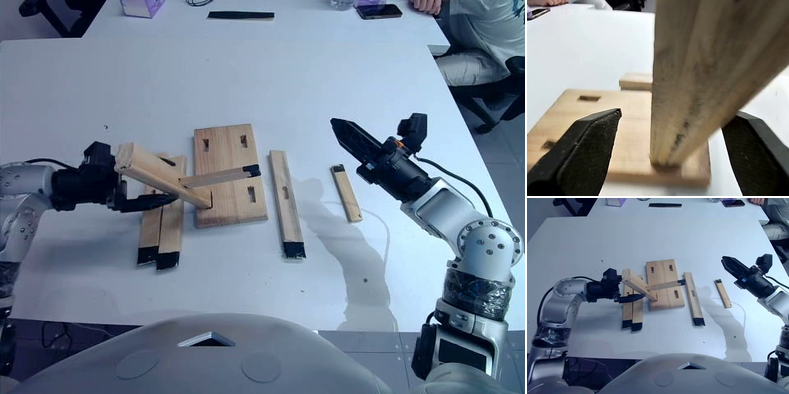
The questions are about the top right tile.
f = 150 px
extra depth of the surface at column 558, row 102 over the surface at column 771, row 132:
6.7 inches
more distant of the surface at column 721, row 121 / the surface at column 687, row 173:
the surface at column 687, row 173
real distance the surface at column 703, row 117 to the surface at column 721, row 121:
0.4 inches
the surface at column 703, row 117 camera distance:
3.0 inches
farthest of the surface at column 542, row 15 and the surface at column 584, row 120:
the surface at column 542, row 15
the surface at column 558, row 102 ↔ the surface at column 771, row 132 distance:
10.0 inches
measured distance the surface at column 584, row 120 to the surface at column 687, row 173:
4.9 inches
